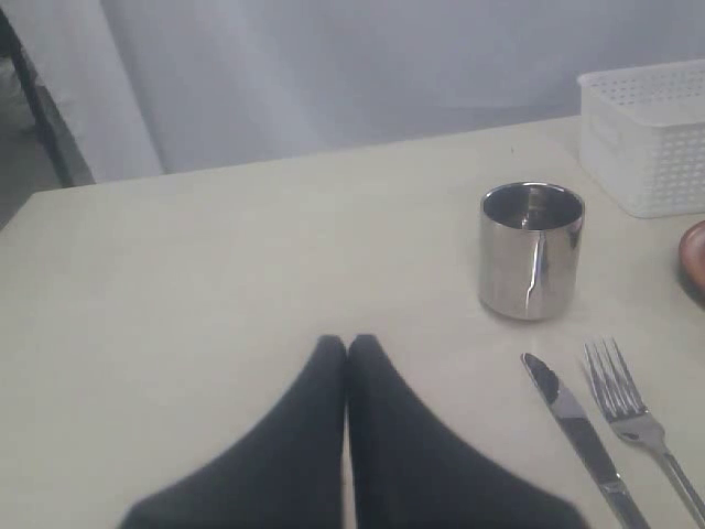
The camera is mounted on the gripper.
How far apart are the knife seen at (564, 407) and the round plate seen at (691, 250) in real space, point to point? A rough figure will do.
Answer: 6 in
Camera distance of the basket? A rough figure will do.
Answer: 17 in
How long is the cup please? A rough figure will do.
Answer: 4 in
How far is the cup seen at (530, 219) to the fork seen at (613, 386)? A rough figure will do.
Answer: 5 in
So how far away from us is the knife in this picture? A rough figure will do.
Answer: 12 in
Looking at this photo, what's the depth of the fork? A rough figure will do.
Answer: 13 in
